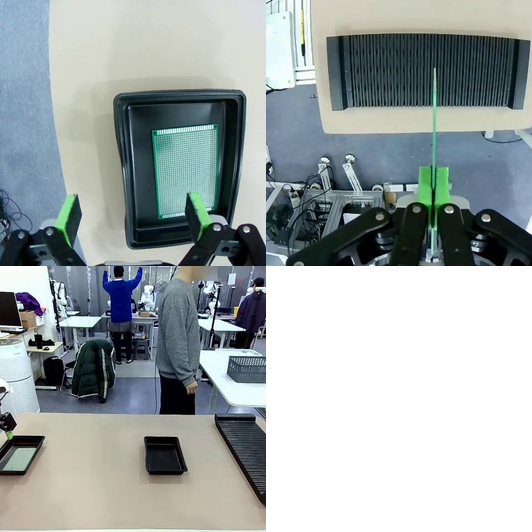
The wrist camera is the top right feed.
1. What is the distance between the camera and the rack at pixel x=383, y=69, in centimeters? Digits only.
56.0
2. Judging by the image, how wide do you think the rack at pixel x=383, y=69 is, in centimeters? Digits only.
17.8
